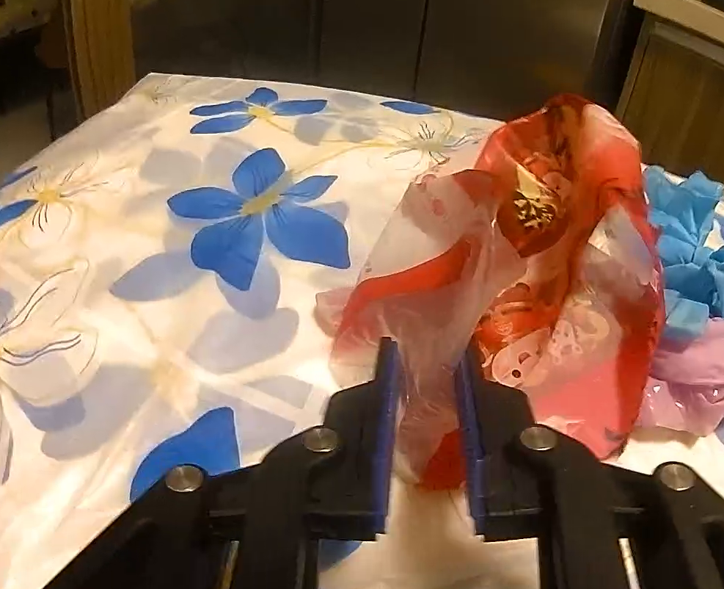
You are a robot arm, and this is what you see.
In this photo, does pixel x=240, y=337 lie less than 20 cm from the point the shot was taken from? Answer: yes
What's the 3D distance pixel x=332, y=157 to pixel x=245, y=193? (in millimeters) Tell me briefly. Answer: In the real scene, pixel x=332, y=157 and pixel x=245, y=193 are separated by 64 mm, point to point.
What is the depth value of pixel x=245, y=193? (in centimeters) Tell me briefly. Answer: The distance between the lens and pixel x=245, y=193 is 23.5 cm.
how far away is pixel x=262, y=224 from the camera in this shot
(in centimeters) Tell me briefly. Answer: Seen from the camera, pixel x=262, y=224 lies at a depth of 21.7 cm.
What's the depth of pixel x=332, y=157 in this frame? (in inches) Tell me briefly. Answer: Pixel x=332, y=157 has a depth from the camera of 10.6 in.
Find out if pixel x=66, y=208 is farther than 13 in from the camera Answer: no
